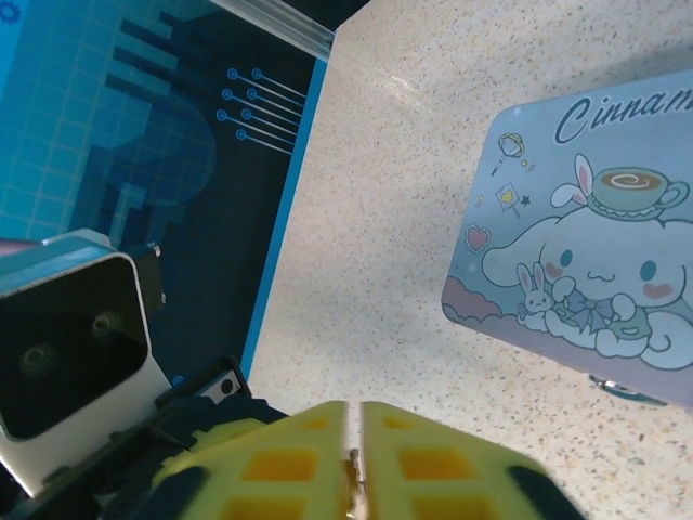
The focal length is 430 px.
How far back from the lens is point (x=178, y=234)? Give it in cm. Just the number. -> 68.4
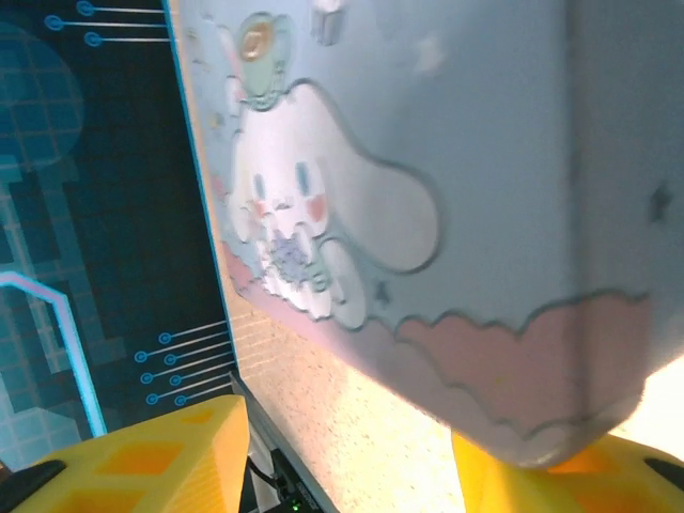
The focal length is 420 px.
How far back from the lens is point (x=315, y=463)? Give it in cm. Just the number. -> 39.6
